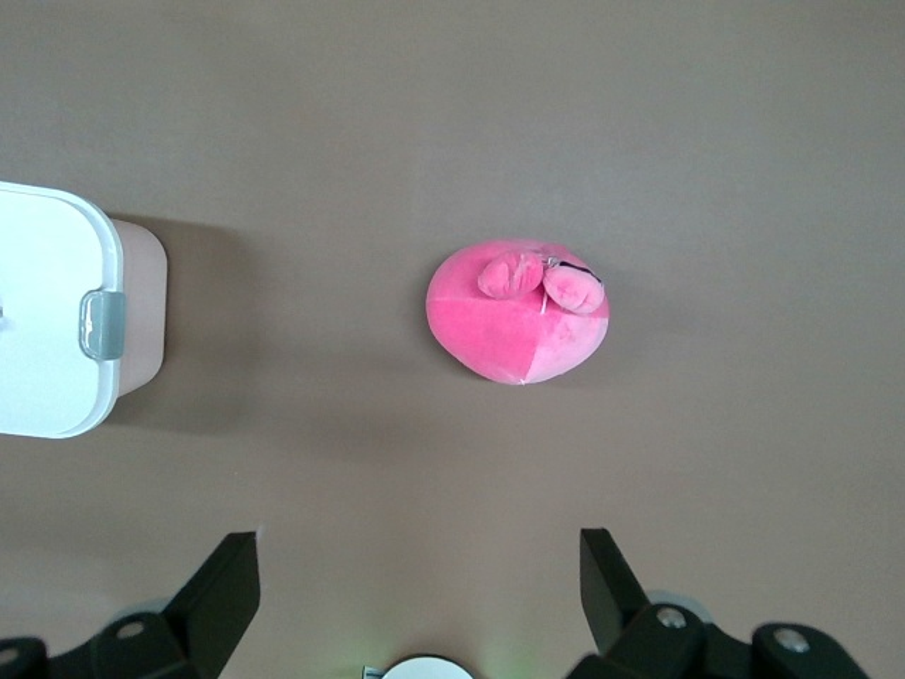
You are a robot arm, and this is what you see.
Q: Could you tell me the side and height adjustment to line the gripper up with the toy @ (518,310)? Use centimetres. Round it. If it isn't there, say "missing".
A: 7 cm to the right and 5 cm up
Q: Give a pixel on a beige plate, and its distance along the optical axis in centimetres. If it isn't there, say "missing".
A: missing
